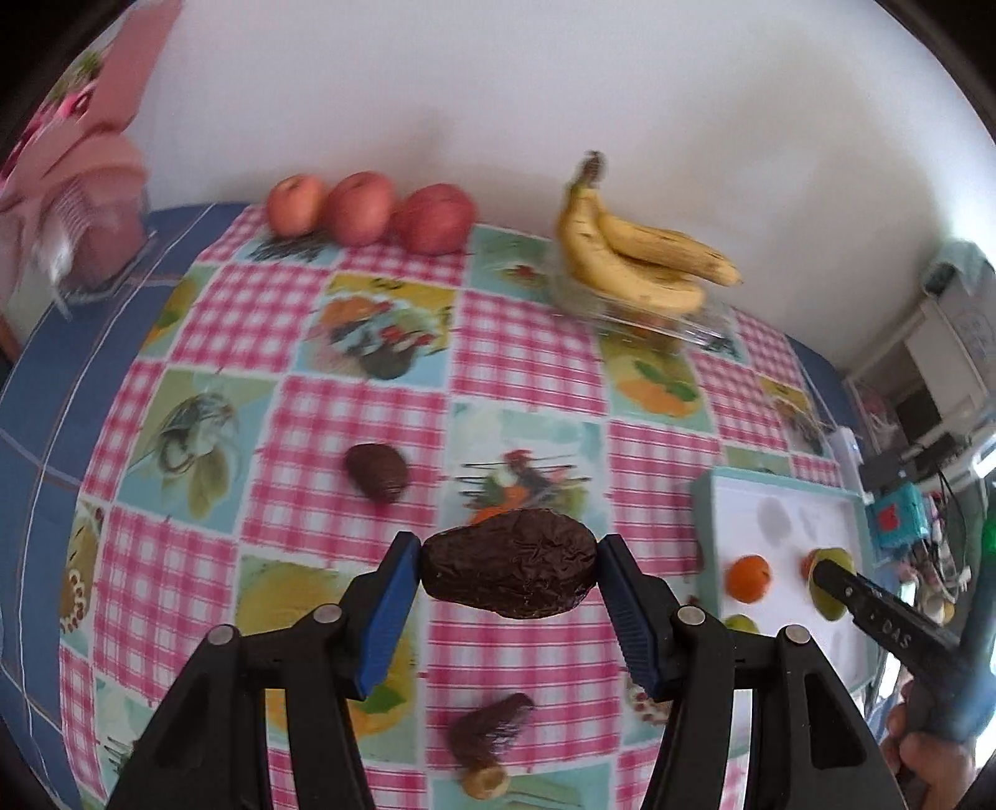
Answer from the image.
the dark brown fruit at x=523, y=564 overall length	5 cm.
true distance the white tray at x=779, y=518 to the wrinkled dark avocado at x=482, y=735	33 cm.
